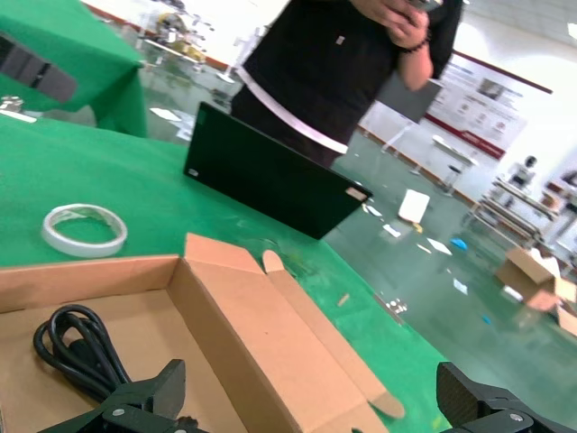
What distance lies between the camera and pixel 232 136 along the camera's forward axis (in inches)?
23.22

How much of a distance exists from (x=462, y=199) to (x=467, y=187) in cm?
22.9

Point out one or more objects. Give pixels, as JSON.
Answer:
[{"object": "cord", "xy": [77, 346]}]

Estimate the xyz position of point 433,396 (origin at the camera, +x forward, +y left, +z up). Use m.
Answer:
(0.513, -0.209, -0.260)

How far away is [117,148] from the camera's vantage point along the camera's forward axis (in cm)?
66.5

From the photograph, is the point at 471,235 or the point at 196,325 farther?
the point at 471,235

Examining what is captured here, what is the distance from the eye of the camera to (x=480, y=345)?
2486 millimetres

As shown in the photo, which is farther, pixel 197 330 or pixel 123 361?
pixel 197 330

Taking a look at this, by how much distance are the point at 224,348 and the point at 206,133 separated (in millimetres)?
373

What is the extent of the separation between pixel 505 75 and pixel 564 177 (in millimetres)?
1889

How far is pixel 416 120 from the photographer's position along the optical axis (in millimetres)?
6450

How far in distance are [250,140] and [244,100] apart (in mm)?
603

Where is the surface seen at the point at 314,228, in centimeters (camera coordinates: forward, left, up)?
(73.9, -4.9, -2.0)

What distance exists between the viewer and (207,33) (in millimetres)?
5365

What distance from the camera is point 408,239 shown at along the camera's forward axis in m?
3.702

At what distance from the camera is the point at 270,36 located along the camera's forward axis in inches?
40.83

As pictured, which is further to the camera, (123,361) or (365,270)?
(365,270)

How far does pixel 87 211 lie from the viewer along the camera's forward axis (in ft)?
1.524
